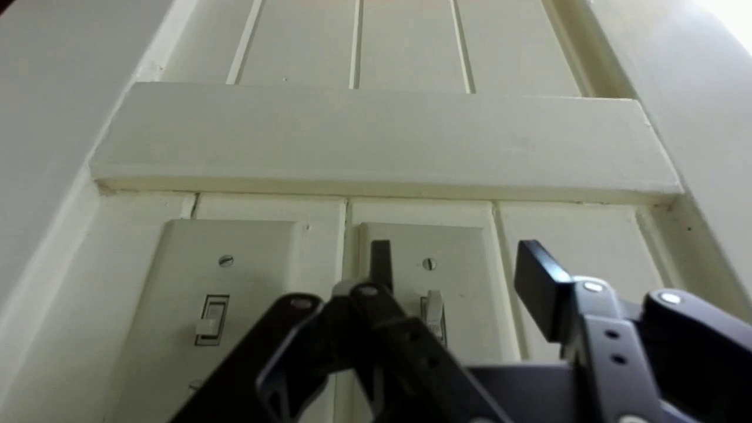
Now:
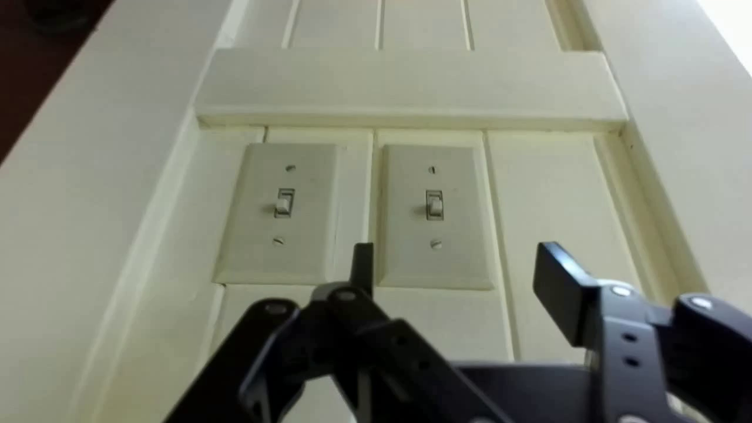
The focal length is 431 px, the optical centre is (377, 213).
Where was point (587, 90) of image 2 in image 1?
[625, 151]
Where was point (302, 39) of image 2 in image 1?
[255, 70]
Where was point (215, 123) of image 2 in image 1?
[123, 188]
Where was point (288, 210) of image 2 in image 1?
[215, 333]
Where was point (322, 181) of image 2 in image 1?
[271, 281]
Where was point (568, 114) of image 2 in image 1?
[605, 183]
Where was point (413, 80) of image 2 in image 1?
[400, 133]
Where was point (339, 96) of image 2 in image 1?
[300, 154]
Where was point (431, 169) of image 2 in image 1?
[426, 260]
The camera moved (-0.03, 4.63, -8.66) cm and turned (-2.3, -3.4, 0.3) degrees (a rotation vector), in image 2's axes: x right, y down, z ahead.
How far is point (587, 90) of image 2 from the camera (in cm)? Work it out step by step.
Same point in image 1: (625, 151)
Lens distortion: small
Corrected for the turn = (625, 151) rotated by (2.3, 3.4, -0.3) degrees = (662, 129)
Shift in x = 662 − 587 = 75 px
Pixels from centre = 662 − 377 = 285 px
Depth = (focal length × move right − pixels from centre × move ahead) / shift = (431 × (-0.03) − 285 × (-8.66)) / 75 = (-12.93 − (-2468.1)) / 75 = 2455.17 / 75 = 32.7 cm
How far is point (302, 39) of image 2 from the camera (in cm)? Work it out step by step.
Same point in image 1: (255, 70)
Lens distortion: small
Corrected for the turn = (255, 70) rotated by (2.3, 3.4, -0.3) degrees = (280, 53)
Shift in x = 280 − 302 = -22 px
Pixels from centre = 280 − 377 = -97 px
Depth = (focal length × move right − pixels from centre × move ahead) / shift = (431 × (-0.03) − (-97) × (-8.66)) / (-22) = (-12.93 − 840.02) / (-22) = -852.95 / (-22) = 38.8 cm
